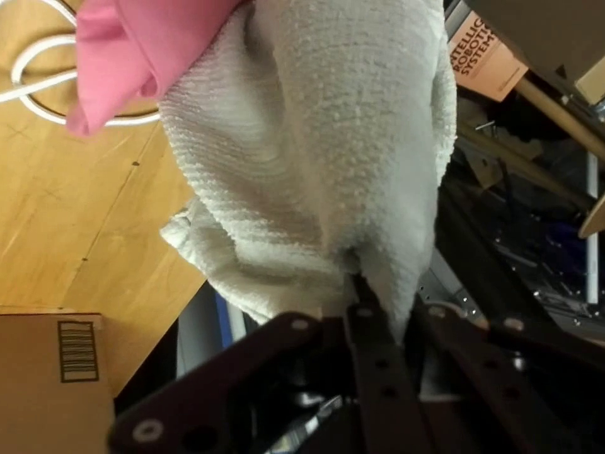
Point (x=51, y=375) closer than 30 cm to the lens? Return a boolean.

False

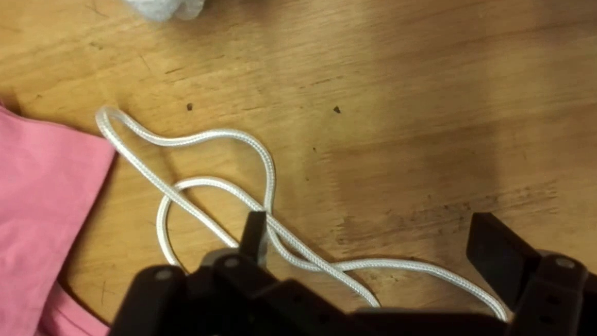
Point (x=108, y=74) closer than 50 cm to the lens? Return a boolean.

True

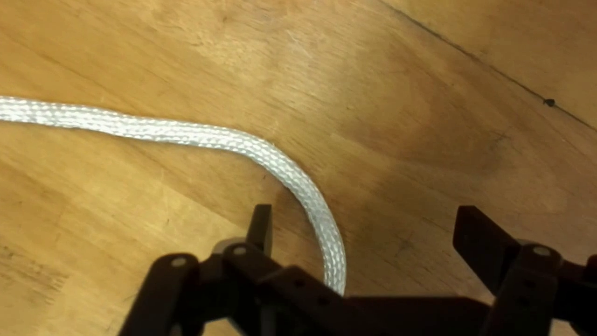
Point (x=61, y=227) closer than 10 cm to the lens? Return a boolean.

False

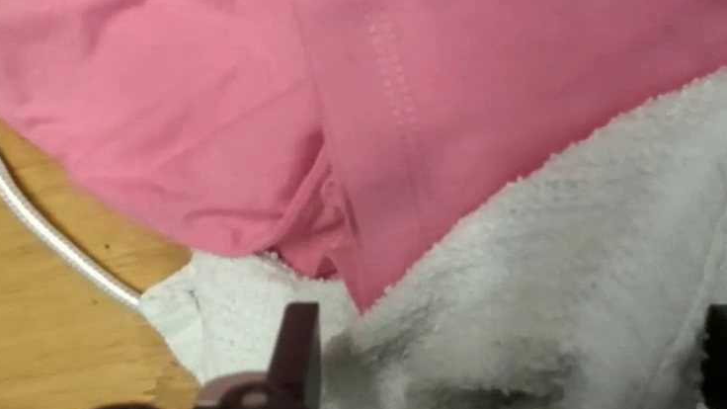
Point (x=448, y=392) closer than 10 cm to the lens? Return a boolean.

False

